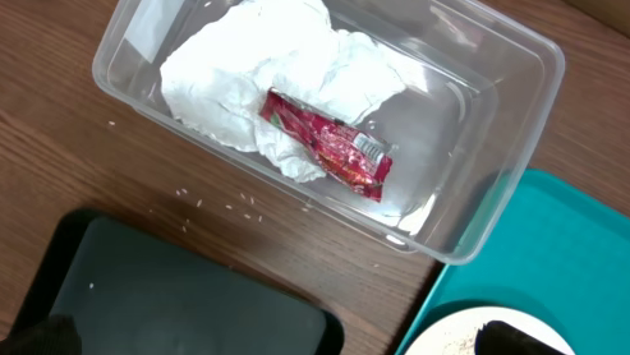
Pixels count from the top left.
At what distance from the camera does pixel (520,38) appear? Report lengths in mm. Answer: Estimated at 327 mm.
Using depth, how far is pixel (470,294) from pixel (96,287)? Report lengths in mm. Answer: 363 mm or so.
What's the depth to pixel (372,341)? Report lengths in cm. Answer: 40.5 cm or so.
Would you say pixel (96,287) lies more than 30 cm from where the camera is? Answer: Yes
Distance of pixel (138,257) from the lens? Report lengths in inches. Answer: About 15.0 in from the camera.
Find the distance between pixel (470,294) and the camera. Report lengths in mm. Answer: 417 mm, roughly.
